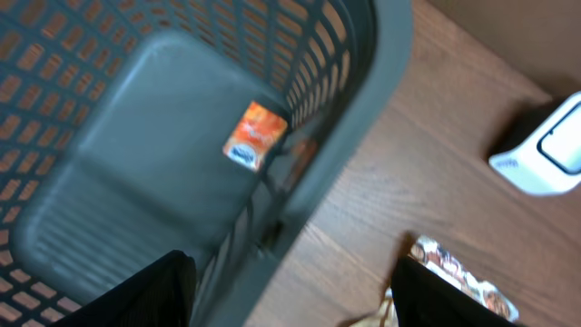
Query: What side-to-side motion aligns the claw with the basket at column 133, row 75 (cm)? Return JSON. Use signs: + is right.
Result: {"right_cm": -20.8}
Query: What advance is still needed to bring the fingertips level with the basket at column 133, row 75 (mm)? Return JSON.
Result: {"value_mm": 327}
